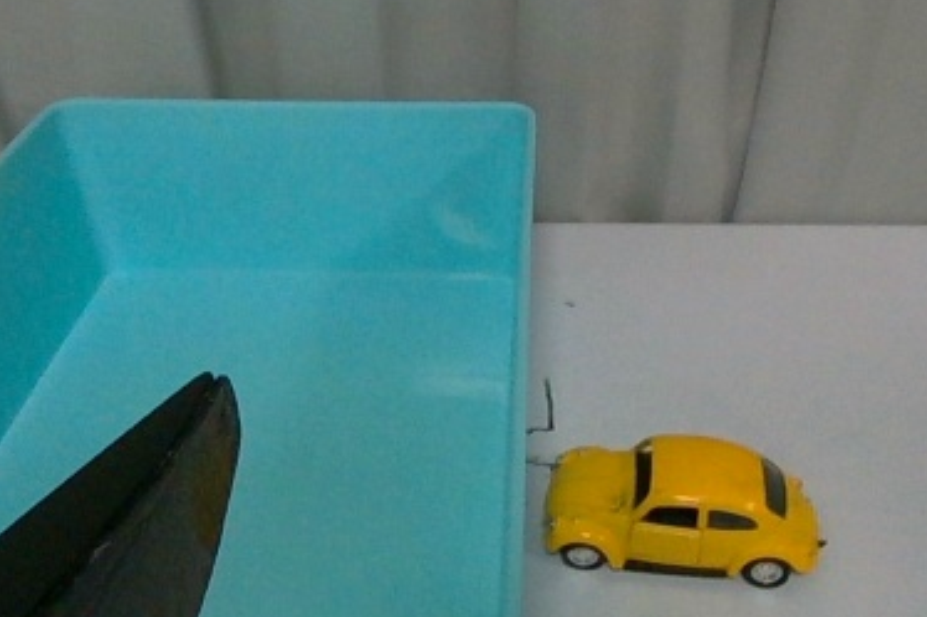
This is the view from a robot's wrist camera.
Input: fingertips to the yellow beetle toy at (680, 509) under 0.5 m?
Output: yes
